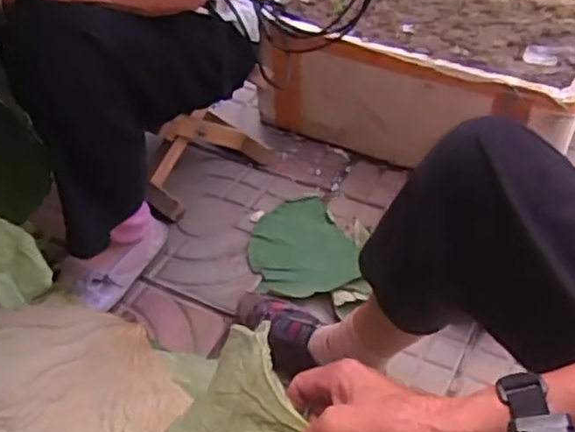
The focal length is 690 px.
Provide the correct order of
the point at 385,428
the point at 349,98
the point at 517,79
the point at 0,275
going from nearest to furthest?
the point at 385,428 < the point at 0,275 < the point at 517,79 < the point at 349,98

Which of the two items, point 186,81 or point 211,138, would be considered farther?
point 211,138

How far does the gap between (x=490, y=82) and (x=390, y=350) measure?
17.55 inches

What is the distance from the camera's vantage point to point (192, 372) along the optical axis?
92.4 cm

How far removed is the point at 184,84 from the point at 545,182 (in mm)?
509

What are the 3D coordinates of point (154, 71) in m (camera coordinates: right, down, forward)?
(-0.153, -0.165, 0.813)

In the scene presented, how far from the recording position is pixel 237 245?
42.62 inches

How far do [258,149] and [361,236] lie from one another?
266mm

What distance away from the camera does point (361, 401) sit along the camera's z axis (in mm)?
429

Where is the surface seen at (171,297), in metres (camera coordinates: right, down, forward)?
(-0.167, 0.119, 1.005)

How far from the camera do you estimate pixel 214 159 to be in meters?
1.22

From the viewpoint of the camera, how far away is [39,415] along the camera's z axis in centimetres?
81.1

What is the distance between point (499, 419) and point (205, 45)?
681 millimetres

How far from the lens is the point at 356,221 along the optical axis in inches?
42.51

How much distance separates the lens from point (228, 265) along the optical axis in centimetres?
105.2

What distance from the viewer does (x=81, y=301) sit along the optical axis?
3.067 ft

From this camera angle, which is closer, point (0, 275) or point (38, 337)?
point (0, 275)

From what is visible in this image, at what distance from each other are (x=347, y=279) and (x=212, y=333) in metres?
0.21

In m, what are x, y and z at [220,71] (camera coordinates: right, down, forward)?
(-0.091, -0.197, 0.968)

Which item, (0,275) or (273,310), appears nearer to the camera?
(0,275)

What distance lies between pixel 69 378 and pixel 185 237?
300 millimetres

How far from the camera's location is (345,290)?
978 millimetres

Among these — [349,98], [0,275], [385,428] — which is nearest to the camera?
[385,428]
